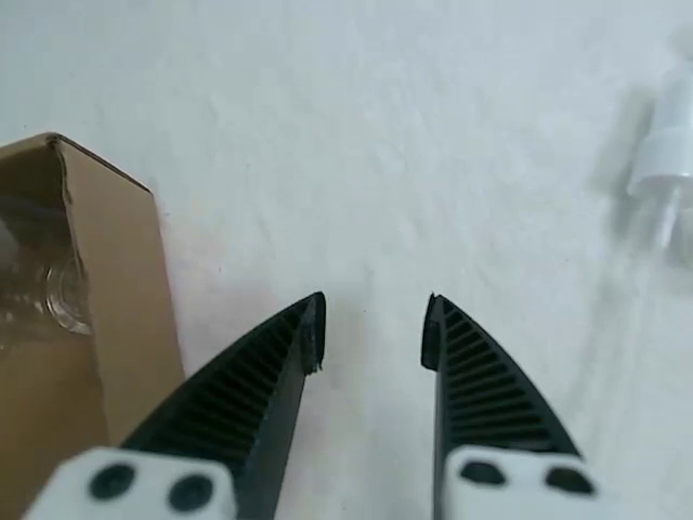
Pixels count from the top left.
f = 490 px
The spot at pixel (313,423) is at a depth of 168 millimeters.
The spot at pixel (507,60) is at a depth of 191 millimeters.
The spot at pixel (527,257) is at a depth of 171 millimeters.
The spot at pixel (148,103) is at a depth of 209 millimeters.
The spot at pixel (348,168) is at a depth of 189 millimeters.
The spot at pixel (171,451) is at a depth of 83 millimeters.
